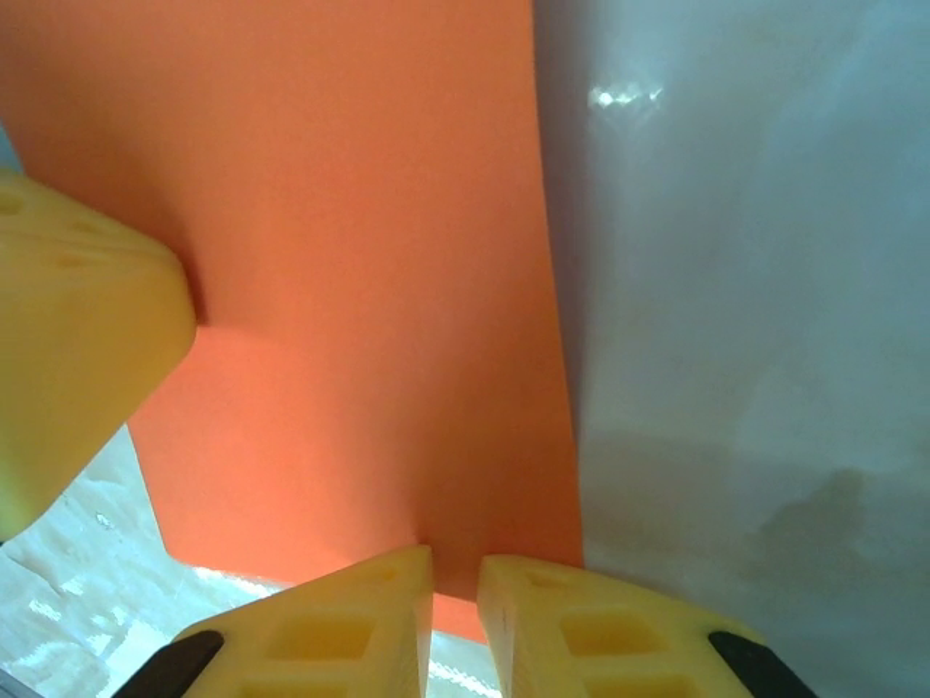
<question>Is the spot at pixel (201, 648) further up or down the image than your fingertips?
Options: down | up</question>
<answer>down</answer>
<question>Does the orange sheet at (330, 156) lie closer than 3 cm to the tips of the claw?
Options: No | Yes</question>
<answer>No</answer>
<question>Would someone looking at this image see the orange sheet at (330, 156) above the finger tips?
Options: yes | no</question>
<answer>yes</answer>
